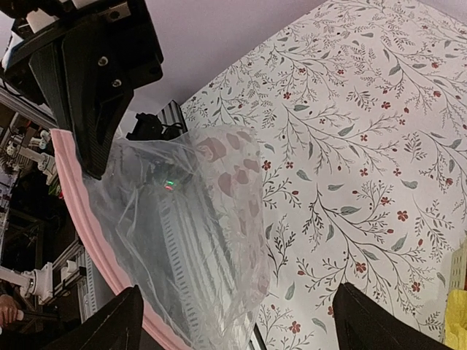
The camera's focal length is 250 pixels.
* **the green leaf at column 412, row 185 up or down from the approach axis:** down
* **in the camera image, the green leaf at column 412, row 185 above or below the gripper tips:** above
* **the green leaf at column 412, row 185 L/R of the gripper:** right
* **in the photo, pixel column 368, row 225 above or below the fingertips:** above
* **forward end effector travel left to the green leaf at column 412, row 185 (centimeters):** 20.6
